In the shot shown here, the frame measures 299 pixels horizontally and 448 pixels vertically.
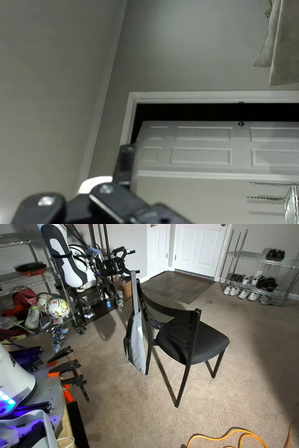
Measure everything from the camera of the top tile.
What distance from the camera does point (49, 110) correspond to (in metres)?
2.759

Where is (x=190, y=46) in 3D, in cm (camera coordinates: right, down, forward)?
(46.3, -73.4, 380.8)

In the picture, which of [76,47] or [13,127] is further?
[76,47]

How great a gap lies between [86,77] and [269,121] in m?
1.979

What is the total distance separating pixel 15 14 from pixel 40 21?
0.299 meters

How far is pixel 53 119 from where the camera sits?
282.0 centimetres

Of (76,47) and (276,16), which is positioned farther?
(76,47)

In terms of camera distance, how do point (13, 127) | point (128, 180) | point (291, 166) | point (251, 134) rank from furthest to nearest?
point (251, 134) > point (291, 166) > point (13, 127) > point (128, 180)

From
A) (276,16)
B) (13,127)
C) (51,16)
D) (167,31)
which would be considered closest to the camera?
(276,16)

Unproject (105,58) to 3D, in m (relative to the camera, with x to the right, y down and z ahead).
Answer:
(-0.484, -0.599, 3.826)

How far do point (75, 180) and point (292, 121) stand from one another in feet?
7.572

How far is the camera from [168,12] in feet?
13.633

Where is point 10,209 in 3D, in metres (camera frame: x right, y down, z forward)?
(-0.931, 0.656, 2.303)

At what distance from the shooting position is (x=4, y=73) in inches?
88.48

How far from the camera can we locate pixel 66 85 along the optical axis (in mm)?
3018

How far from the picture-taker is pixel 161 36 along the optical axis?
13.122ft

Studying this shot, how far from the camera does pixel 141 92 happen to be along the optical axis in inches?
143.57

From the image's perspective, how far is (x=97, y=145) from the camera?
3500 mm

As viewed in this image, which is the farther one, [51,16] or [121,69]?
[121,69]

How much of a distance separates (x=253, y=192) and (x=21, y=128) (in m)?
1.937

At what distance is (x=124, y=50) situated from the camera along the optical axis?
4.039 metres

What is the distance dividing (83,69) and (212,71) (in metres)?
1.321

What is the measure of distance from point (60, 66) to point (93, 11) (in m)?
0.891
